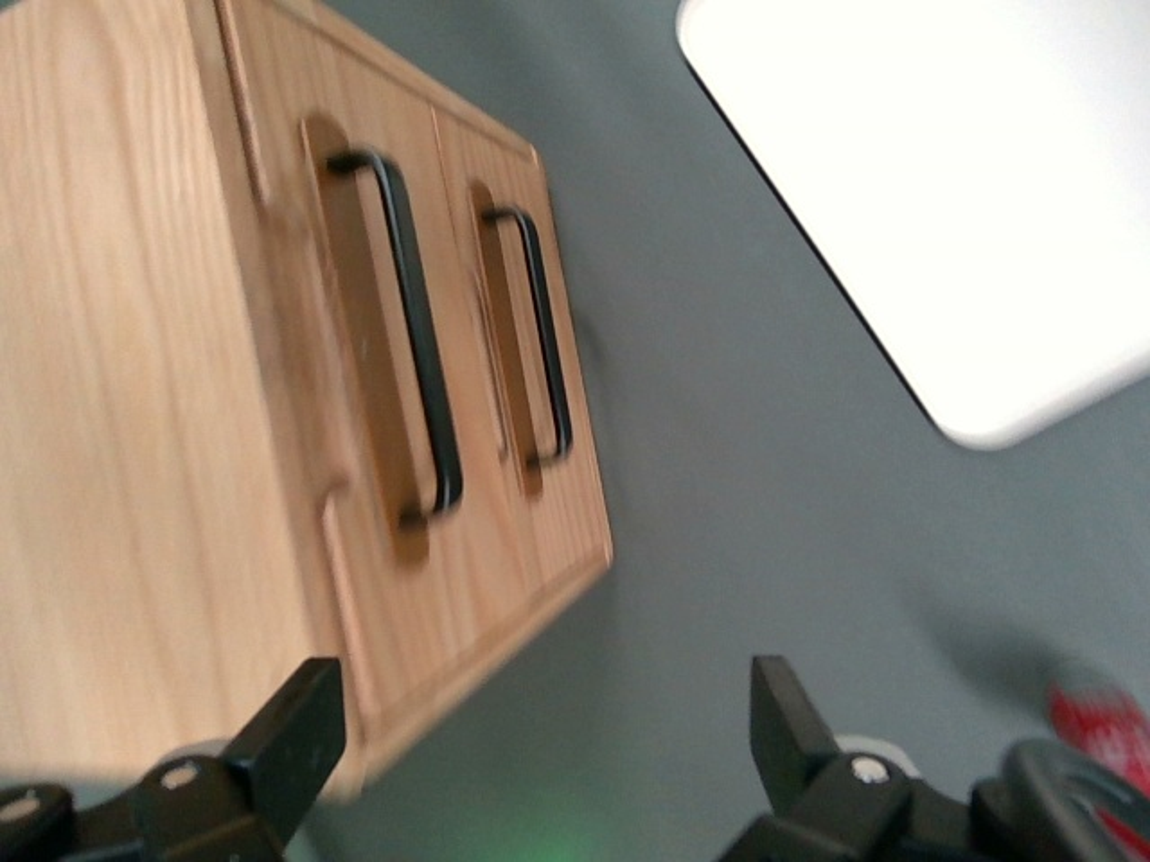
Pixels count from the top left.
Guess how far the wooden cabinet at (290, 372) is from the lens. 27.3 cm
